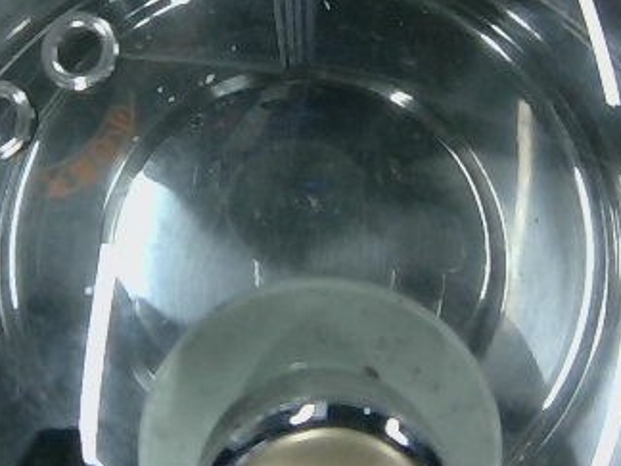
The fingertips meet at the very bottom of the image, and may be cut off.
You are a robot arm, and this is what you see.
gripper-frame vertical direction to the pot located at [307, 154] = up
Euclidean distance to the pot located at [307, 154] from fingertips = 3.7 in
